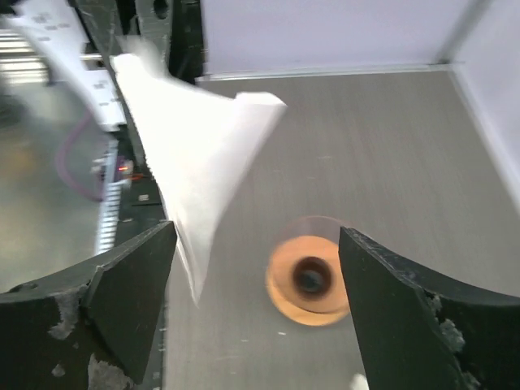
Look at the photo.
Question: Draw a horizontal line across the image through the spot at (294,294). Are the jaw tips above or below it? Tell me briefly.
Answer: The jaw tips appear above the spot at (294,294) in the image.

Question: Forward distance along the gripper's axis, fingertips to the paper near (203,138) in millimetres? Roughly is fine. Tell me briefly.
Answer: The paper near (203,138): 24 millimetres.

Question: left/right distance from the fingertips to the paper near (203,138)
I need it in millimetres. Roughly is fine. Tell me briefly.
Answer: From here, 22 millimetres to the left.

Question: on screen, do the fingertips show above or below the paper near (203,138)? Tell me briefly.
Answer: In the photo, the fingertips are below the paper near (203,138).

